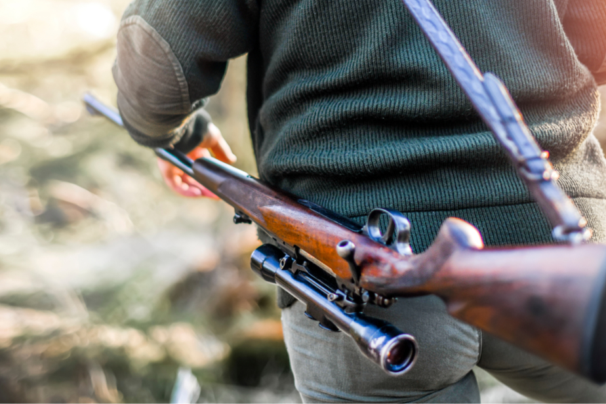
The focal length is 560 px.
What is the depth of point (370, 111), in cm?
76.0
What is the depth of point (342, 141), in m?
0.778
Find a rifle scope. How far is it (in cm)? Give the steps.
Position in the image: (349, 323)
Opposite edges: (254, 254), (412, 364)
Apparent span = √((412 - 254)² + (364 - 254)²) = 193 px
Physical span ≈ 22.3 cm
Distance = focal length · physical span / apparent span = 560 · 22.3 / 193 = 64.7 cm
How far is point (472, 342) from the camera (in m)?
0.755
